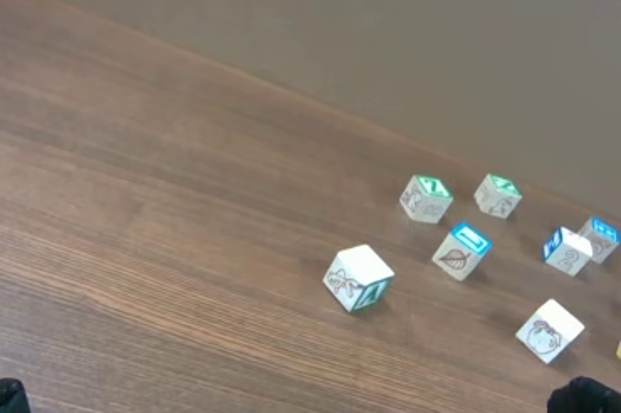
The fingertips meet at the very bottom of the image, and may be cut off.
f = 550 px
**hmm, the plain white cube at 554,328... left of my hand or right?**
Right for the plain white cube at 554,328.

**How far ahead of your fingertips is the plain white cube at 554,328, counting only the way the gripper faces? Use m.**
Roughly 0.24 m.

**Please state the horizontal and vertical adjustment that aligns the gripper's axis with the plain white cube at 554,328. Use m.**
It's 0.18 m to the right and 0.17 m down.

